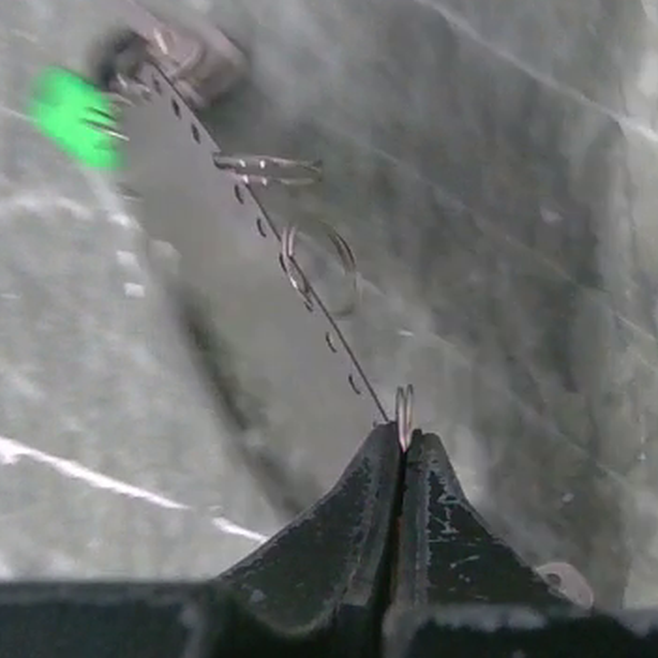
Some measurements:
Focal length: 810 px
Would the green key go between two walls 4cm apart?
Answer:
yep
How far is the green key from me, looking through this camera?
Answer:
about 26.2cm
